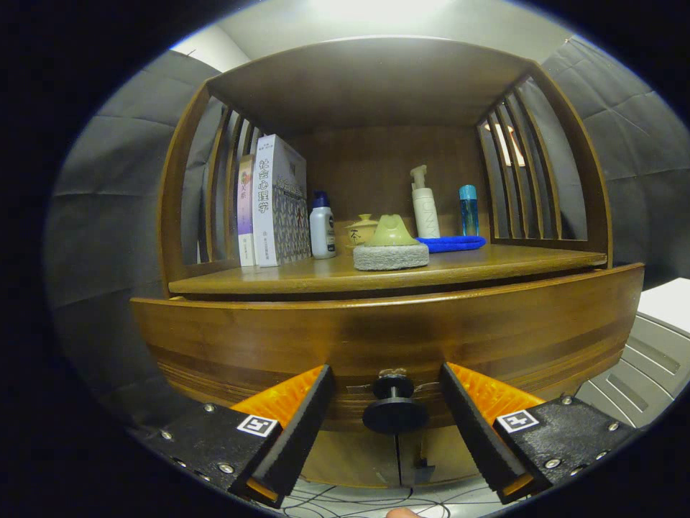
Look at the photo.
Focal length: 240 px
Input: Give me the depth of the white pump bottle @ [425, 206]. Tell me briefly.
Output: Roughly 42.4 cm from the viewpoint.
Input: Give me the depth of the drawer @ [391, 337]. Tell me briefly.
Output: Roughly 14.0 cm from the viewpoint.
Input: Give me the depth of the green handle @ [390, 232]. Tell me briefly.
Output: Roughly 22.1 cm from the viewpoint.
Input: Give me the depth of the small lidded pot @ [361, 230]. Tell me briefly.
Output: Roughly 40.8 cm from the viewpoint.
